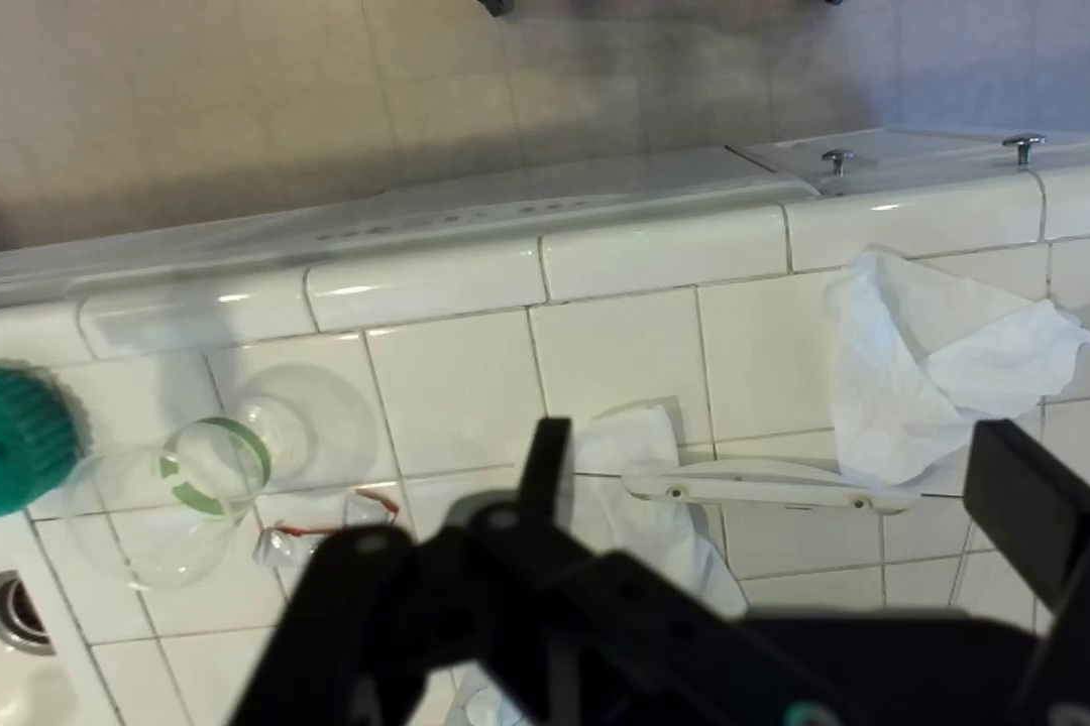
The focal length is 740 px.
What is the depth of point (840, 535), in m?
0.541
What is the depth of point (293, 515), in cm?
54.0
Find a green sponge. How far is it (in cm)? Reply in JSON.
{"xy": [29, 421], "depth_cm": 48.5}
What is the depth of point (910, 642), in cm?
9.1
